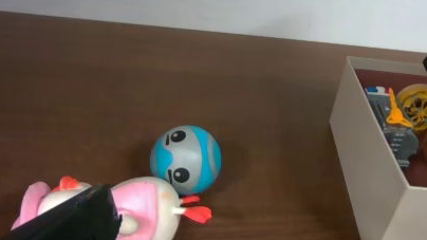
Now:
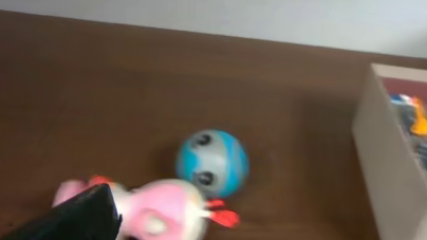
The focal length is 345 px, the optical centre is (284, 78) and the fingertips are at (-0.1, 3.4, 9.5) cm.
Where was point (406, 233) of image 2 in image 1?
[382, 221]
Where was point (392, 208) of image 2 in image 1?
[368, 198]
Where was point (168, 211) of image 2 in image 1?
[141, 210]
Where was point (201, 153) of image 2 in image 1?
[175, 150]
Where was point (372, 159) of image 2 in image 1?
[348, 150]
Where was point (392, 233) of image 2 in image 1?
[368, 221]
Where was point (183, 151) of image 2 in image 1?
[157, 148]
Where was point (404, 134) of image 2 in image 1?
[380, 126]
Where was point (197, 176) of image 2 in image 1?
[171, 173]
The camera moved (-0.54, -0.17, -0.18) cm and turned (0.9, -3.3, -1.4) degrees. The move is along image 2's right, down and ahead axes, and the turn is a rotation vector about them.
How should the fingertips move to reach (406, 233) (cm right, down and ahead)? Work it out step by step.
In image 1: (382, 221)
Lens distortion: small
Without the rotation = (382, 221) rotated by (-0.9, 3.3, 1.4) degrees = (401, 233)
Shift in x = 401 - 406 = -5 px, too small to triangulate
Depth by eye: about 24.9 cm
Right of the camera = (x - centre x) * depth / focal length = (406 - 284) * 24.9 / 345 = 8.8 cm
Down from the camera = (y - centre y) * depth / focal length = (233 - 78) * 24.9 / 345 = 11.2 cm
Offset = (right, down, depth) - fingertips = (8.8, 11.2, 24.9) - (-0.1, 3.4, 9.5) = (8.9, 7.8, 15.4) cm
Between the fingers? no
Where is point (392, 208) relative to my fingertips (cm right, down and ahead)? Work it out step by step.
In image 1: (368, 198)
Lens distortion: small
Without the rotation = (368, 198) rotated by (-0.9, 3.3, 1.4) degrees = (387, 208)
Shift in x = 387 - 392 = -5 px, too small to triangulate
Depth by eye: about 27.9 cm
Right of the camera = (x - centre x) * depth / focal length = (392 - 284) * 27.9 / 345 = 8.7 cm
Down from the camera = (y - centre y) * depth / focal length = (208 - 78) * 27.9 / 345 = 10.5 cm
Offset = (right, down, depth) - fingertips = (8.7, 10.5, 27.9) - (-0.1, 3.4, 9.5) = (8.8, 7.1, 18.4) cm
Between the fingers? no
